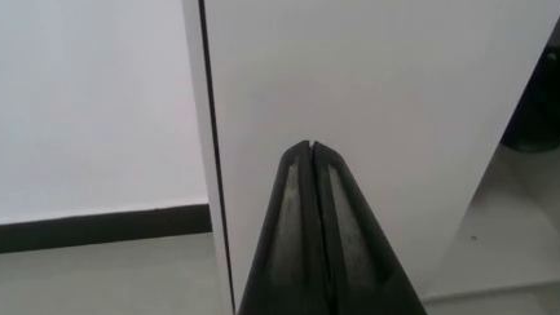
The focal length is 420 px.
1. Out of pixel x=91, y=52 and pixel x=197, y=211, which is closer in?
Pixel x=91, y=52.
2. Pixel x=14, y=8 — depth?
About 44.6 cm.
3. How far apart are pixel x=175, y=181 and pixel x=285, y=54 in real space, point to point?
About 44.4 cm.
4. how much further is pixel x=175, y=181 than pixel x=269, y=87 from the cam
About 39.3 cm.
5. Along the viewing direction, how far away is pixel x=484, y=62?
About 27.6 cm.
